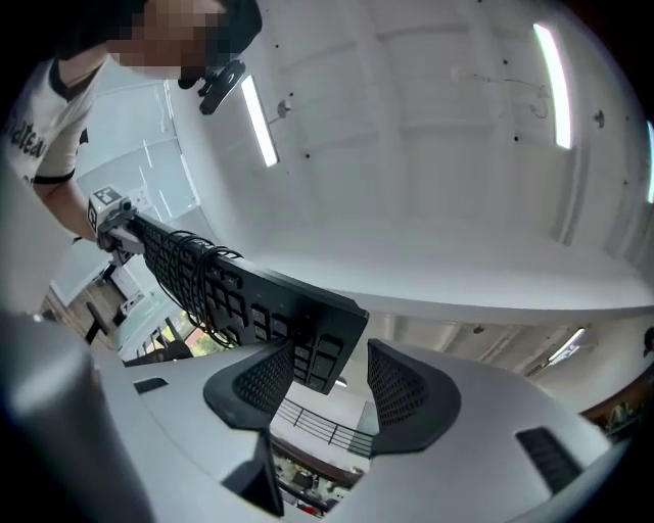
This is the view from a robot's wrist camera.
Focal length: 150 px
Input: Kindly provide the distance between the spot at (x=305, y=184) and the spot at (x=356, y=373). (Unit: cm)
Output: 589.5 cm.
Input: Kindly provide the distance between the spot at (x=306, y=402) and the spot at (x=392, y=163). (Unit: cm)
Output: 685.3 cm.
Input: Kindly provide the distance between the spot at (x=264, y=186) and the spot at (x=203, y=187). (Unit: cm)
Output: 98.9 cm.
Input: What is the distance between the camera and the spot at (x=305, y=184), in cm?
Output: 219.7 cm.
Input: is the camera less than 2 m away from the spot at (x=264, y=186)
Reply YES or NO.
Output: NO.
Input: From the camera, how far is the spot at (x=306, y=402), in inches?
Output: 166.8 in.
